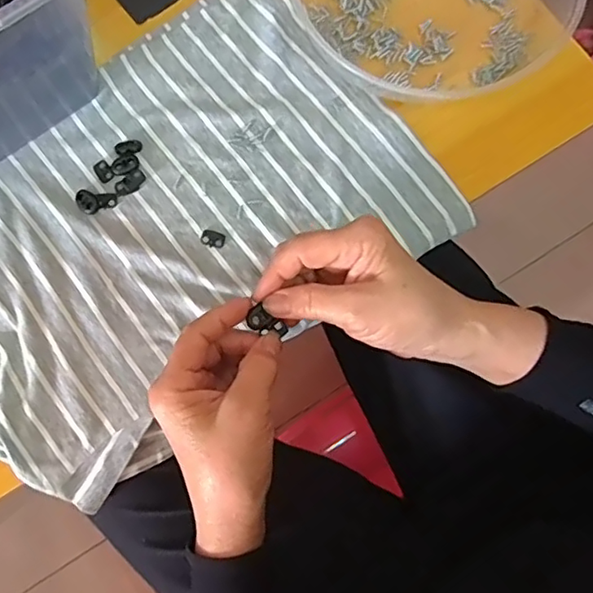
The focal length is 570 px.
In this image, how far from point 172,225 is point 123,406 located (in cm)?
14.2

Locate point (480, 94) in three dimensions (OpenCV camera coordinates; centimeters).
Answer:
(13.6, -15.3, 45.7)

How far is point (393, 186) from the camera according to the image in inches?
18.09

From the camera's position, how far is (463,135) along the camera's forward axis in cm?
48.2

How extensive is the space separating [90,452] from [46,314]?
0.107 meters

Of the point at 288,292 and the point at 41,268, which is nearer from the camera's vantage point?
the point at 288,292

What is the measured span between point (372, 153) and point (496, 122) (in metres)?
0.097

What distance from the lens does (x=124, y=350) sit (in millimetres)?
411

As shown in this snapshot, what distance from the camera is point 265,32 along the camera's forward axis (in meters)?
0.474

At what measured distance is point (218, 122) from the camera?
0.455m

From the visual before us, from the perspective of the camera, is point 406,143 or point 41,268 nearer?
point 41,268

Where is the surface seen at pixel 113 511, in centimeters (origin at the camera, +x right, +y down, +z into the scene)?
(-14.2, 16.6, 42.9)

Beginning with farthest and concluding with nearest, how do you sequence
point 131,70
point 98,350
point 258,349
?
point 131,70, point 98,350, point 258,349

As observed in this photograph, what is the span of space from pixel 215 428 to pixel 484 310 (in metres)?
0.170

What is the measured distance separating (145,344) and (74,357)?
0.053 m

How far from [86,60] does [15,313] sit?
0.210 metres

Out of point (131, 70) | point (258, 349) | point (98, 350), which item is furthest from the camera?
point (131, 70)

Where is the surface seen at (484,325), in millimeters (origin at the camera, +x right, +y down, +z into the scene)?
(105, 17, 349)

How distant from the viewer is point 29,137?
1.429 ft

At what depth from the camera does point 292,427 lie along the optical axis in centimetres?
67.8

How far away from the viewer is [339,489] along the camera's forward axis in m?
0.474

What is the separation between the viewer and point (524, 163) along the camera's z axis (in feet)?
1.601

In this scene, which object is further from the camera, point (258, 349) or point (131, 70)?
point (131, 70)
